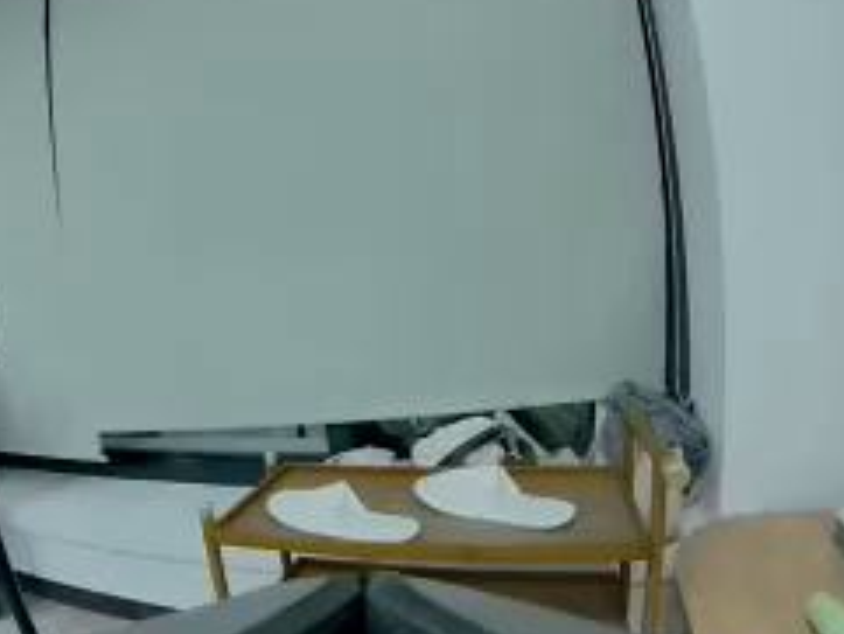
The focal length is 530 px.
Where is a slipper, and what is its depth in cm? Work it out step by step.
Location: (478, 492)
Endpoints: (419, 481), (571, 506)
Size in the image = √((571 - 419)² + (506 - 481)²) = 154 px
True size ≈ 24.4 cm
Distance from the camera = focal length × true size / size in the image = 530 × 24.4 / 154 = 84.0 cm
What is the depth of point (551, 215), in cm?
118.2
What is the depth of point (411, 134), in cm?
121.4
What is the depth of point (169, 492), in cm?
160.8
